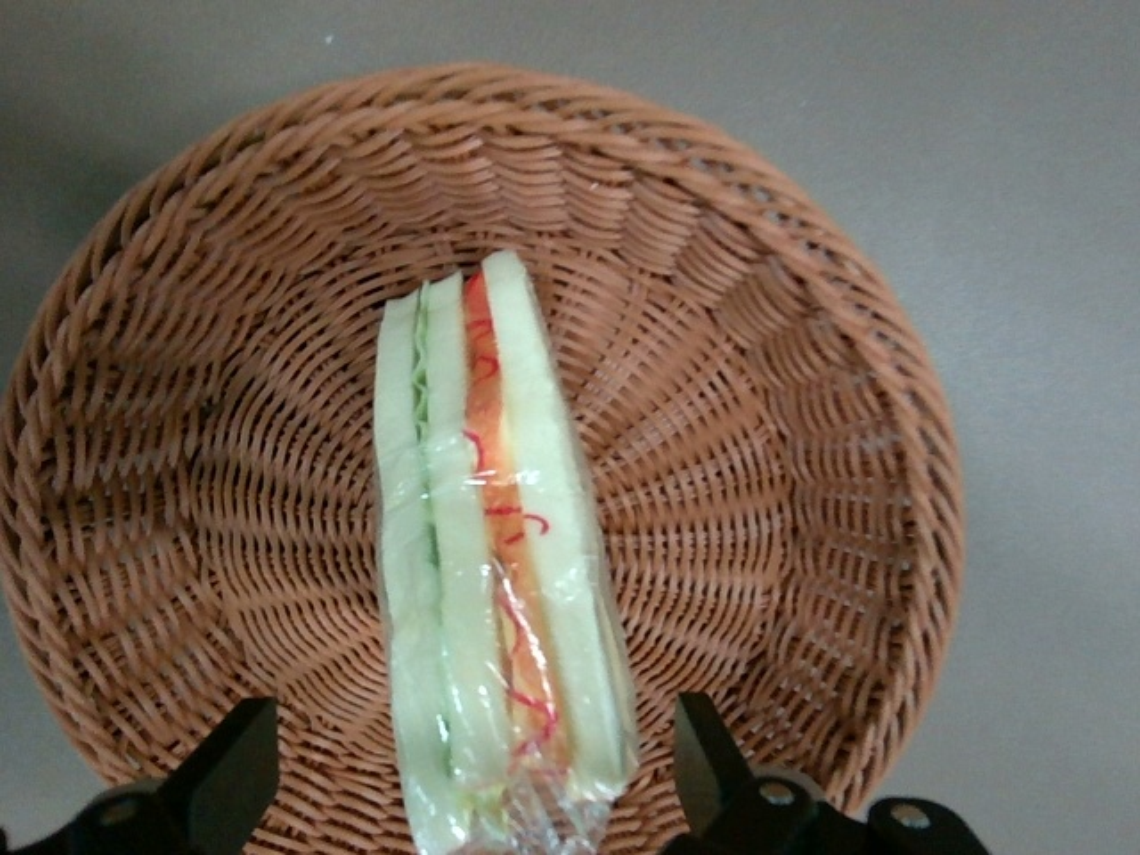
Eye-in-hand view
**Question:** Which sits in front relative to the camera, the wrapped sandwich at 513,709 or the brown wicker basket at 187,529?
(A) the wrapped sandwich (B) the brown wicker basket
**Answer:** A

